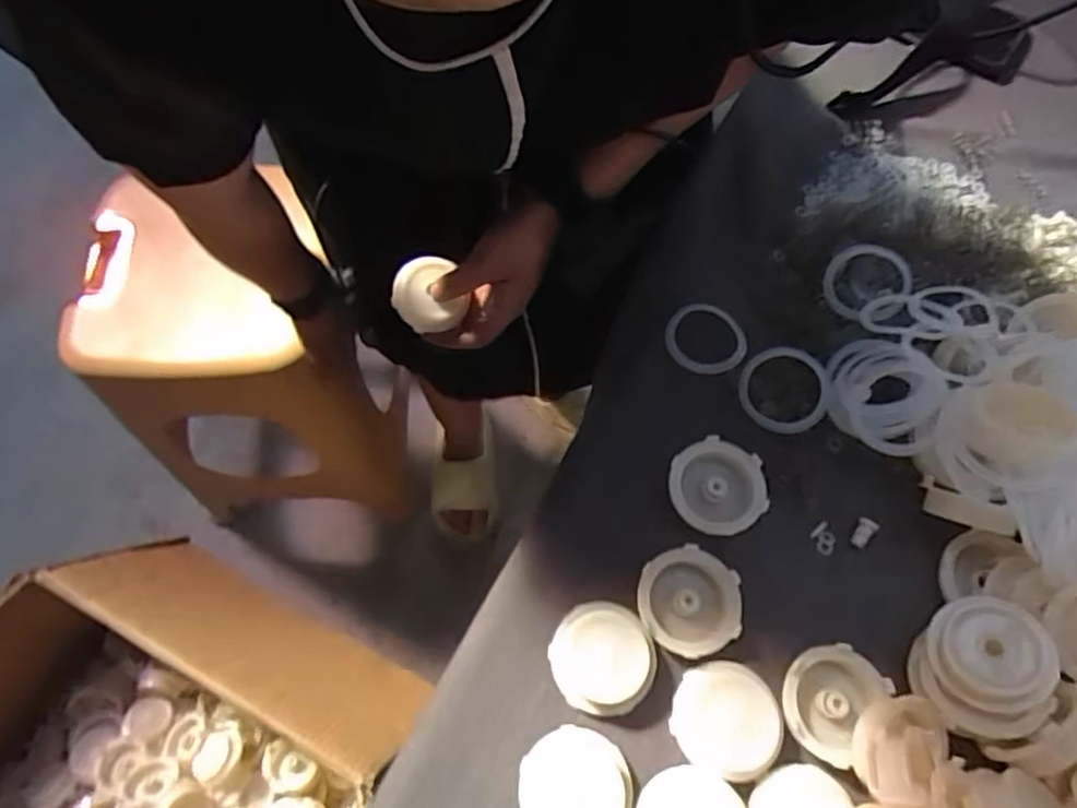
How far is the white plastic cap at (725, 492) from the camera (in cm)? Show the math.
Edge pixels: (668, 487), (767, 487)
True size ≈ 5.8 cm
Size in the image = 767 - 668 = 99 px
Focal length ≈ 680 px
Distance from the camera = focal length · true size / size in the image = 680 · 5.8 / 99 = 39.8 cm
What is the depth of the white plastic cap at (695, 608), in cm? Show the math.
Edge pixels: (689, 543), (689, 659)
True size ≈ 6.3 cm
Size in the image = 659 - 543 = 116 px
Distance from the camera = focal length · true size / size in the image = 680 · 6.3 / 116 = 36.9 cm
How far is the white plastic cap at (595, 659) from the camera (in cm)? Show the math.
Edge pixels: (601, 601), (601, 717)
True size ≈ 6.0 cm
Size in the image = 717 - 601 = 116 px
Distance from the camera = focal length · true size / size in the image = 680 · 6.0 / 116 = 35.2 cm
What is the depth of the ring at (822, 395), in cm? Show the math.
Edge pixels: (737, 391), (829, 391)
True size ≈ 5.6 cm
Size in the image = 829 - 737 = 92 px
Distance from the camera = focal length · true size / size in the image = 680 · 5.6 / 92 = 41.4 cm
